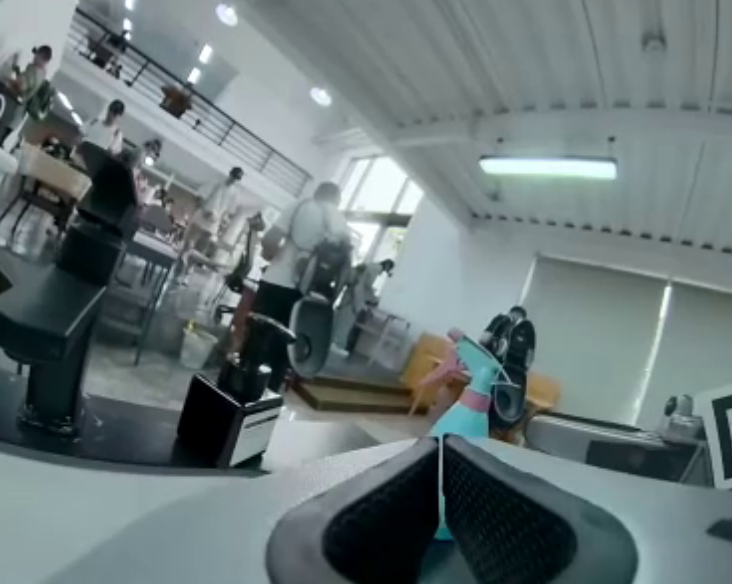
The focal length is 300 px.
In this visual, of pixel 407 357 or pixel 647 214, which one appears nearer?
pixel 647 214

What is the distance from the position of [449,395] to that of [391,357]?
1079 mm

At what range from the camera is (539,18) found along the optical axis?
1.243 metres

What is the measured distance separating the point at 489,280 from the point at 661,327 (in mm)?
2244

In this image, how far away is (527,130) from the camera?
2.040 metres

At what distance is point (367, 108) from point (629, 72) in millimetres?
2295

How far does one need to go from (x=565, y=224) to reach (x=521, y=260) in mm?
761

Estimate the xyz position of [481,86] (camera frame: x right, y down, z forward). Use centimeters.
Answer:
(85.7, -165.3, 199.1)

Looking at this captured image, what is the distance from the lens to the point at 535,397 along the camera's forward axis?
293.2 cm

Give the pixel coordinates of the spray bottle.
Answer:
(469, 397)

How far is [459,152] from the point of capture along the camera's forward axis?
3.022 m

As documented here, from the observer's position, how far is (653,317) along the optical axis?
2469 millimetres

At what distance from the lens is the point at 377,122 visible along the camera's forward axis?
113.37 inches

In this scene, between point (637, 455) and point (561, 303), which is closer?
point (637, 455)

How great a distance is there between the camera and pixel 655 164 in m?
1.669

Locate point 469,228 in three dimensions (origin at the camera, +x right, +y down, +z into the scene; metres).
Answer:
(1.525, -0.963, 4.237)

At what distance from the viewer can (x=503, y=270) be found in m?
3.758

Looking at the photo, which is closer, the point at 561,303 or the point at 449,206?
the point at 561,303
